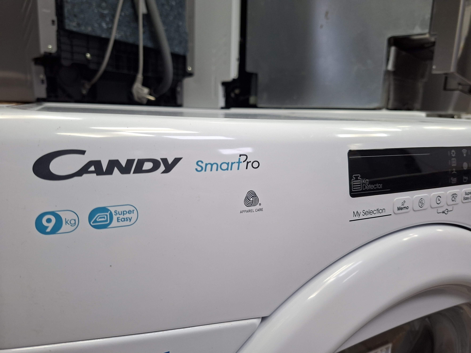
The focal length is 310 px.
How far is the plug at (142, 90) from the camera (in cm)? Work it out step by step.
Edge pixels: (138, 74), (153, 100)
Physical span ~ 6.7 cm
Span in the image = sqrt((153 - 138)**2 + (100 - 74)**2) = 30 px
Distance from the camera = focal length * physical span / span in the image = 310 * 6.7 / 30 = 69.2 cm
